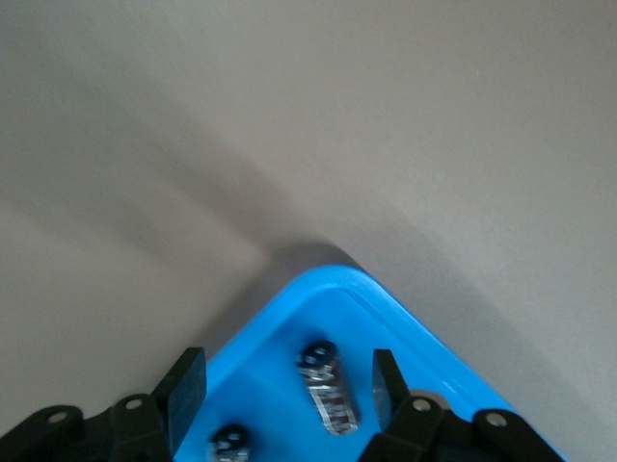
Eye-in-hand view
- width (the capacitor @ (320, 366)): 2.5cm
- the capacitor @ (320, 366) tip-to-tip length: 6.8cm
